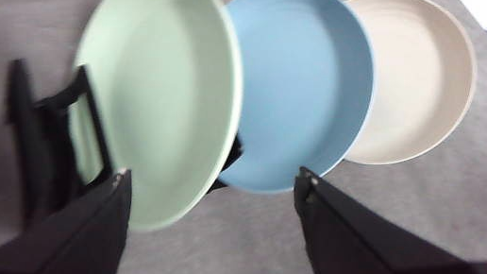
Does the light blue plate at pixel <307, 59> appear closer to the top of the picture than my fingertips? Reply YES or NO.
YES
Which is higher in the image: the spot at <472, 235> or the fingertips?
The fingertips
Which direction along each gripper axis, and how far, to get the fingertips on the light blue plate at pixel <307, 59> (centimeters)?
Right by 8.5 centimeters; down by 3.6 centimeters; forward by 26.9 centimeters
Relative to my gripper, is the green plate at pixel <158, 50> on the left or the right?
Left
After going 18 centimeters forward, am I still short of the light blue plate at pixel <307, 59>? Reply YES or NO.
YES
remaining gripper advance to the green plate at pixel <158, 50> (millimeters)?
229 millimeters
